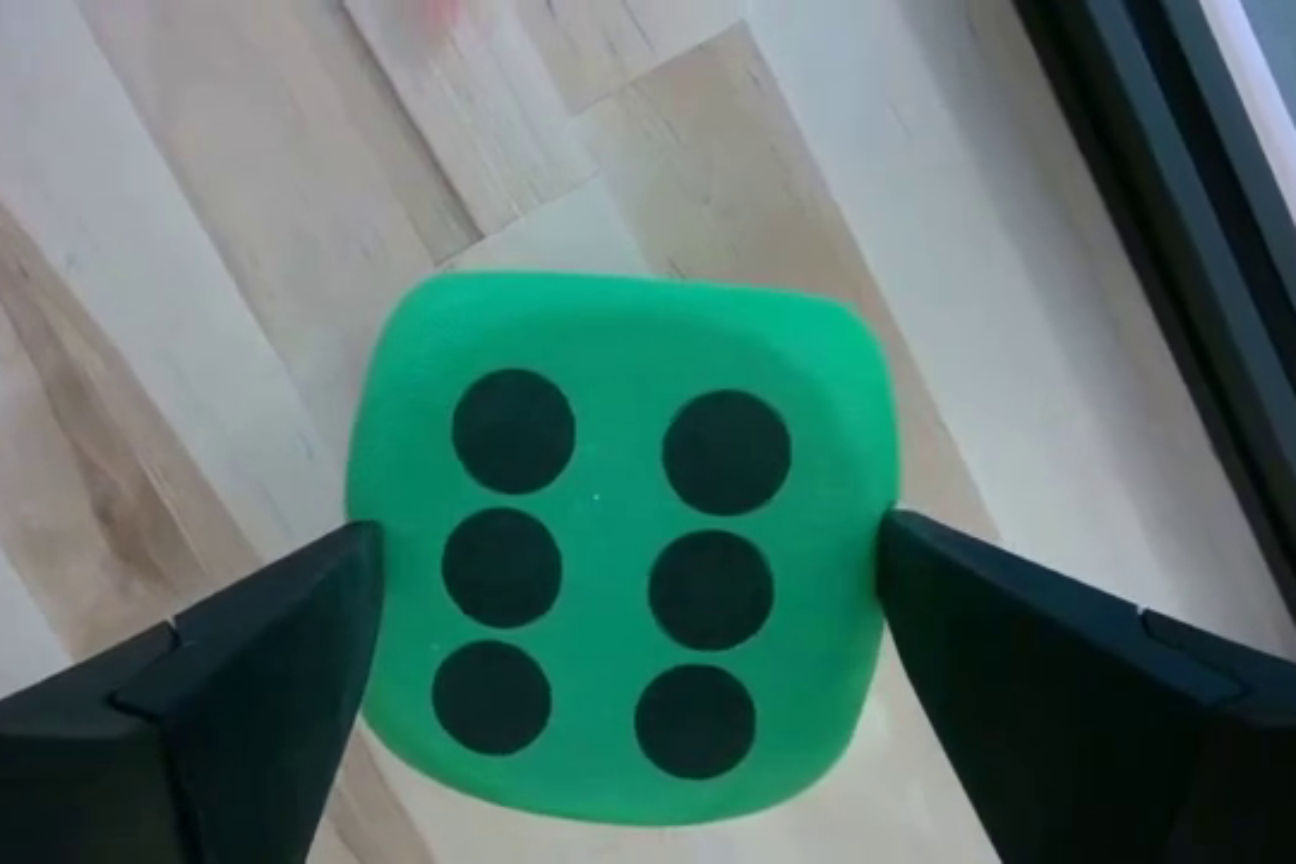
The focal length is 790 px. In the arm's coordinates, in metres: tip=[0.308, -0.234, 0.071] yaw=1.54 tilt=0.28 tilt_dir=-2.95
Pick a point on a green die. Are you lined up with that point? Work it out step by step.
Green die: pixel (622, 459)
Spot straight below the gripper: (648, 563)
Gap right in the picture ≈ -0.003 m
Gap up in the picture ≈ 0.015 m
Picture right, in the arm's axes = (cos(yaw), sin(yaw)) = (cos(1.54), sin(1.54)) = (0.031, 1.000)
Picture up, in the arm's axes = (-sin(yaw), cos(yaw)) = (-1.000, 0.031)
Move = gap right × picture right + gap up × picture up = -0.003 × (0.031, 1.000) + 0.015 × (-1.000, 0.031) = (-0.015, -0.003) m
Target = tip + move = (0.308, -0.234) + (-0.015, -0.003) = (0.293, -0.237) m
Length of the move = √((-0.015)² + (-0.003)²) = 0.015 m
Lined up (within 0.02 m)? 0.015 < 0.02, so yes
